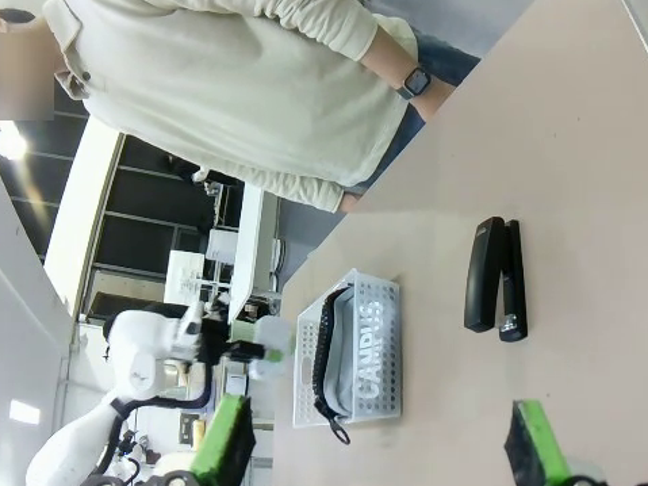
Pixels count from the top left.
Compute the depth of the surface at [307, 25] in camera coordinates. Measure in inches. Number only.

26.8

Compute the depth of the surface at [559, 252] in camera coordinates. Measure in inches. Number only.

15.9

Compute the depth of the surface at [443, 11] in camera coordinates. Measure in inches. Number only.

100.0

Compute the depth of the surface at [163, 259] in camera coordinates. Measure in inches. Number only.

260.8

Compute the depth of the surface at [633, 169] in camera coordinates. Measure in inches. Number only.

13.1

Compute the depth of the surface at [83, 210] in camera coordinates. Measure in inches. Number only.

247.0

